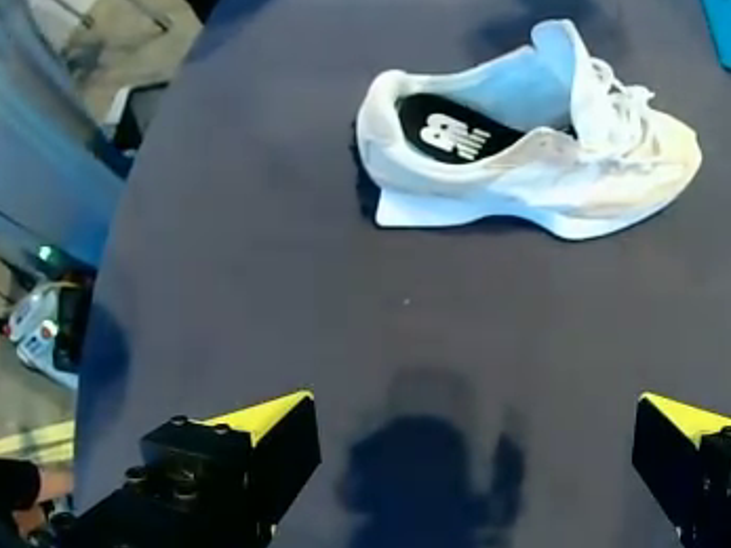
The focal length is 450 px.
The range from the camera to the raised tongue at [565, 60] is 23.7 centimetres.
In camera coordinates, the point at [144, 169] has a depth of 42.1 centimetres.
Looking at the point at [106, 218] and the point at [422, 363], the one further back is the point at [106, 218].
